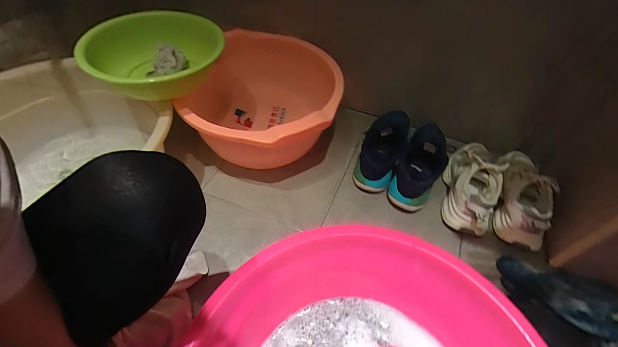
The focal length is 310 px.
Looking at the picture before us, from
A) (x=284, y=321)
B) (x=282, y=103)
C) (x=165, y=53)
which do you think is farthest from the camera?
(x=282, y=103)

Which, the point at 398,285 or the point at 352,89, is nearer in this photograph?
the point at 398,285

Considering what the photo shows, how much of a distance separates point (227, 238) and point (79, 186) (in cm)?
41.9

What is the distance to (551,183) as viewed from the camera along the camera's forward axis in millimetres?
654

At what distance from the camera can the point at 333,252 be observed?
51.8cm

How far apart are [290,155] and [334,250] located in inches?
11.15

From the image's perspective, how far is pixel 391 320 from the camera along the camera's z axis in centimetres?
54.8

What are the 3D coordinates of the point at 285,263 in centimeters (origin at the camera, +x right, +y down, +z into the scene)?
(-3.8, 14.4, 48.7)

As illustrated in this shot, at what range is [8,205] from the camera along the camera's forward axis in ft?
0.700

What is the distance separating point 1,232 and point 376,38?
55.1cm

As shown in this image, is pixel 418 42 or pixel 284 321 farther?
pixel 418 42

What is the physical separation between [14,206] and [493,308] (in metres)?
0.558

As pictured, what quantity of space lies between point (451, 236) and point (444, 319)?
0.234 metres

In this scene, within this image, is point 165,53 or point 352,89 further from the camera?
point 352,89

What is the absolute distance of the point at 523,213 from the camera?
2.132 feet

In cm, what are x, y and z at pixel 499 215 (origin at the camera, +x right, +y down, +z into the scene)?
(44.8, 9.8, 71.8)

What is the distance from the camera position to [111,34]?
0.807 metres

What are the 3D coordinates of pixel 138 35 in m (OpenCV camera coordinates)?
(-0.451, -0.366, 0.808)

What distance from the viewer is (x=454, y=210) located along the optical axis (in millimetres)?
690

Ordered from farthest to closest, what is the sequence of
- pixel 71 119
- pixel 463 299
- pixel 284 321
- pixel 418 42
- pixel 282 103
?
1. pixel 282 103
2. pixel 71 119
3. pixel 418 42
4. pixel 284 321
5. pixel 463 299

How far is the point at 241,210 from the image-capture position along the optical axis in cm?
71.5

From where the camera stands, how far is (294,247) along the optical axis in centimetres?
48.7

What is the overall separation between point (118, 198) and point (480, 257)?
0.695m
